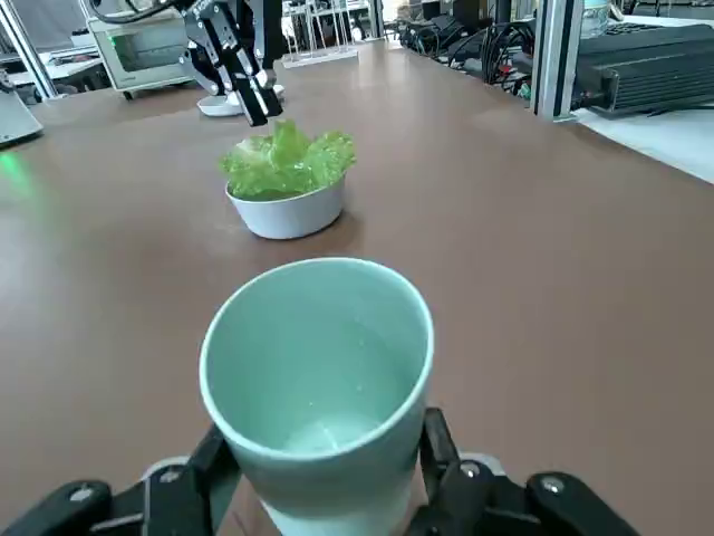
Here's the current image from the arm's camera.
Distance of the green cup at [319, 385] from the lens?
171mm

Depth to the point at [508, 267], please.
329mm

Given 400mm, is the point at [679, 304] nearer the camera than that?
yes

In this image, which is closer: the point at [32, 251] or the point at [581, 107]?
the point at [32, 251]

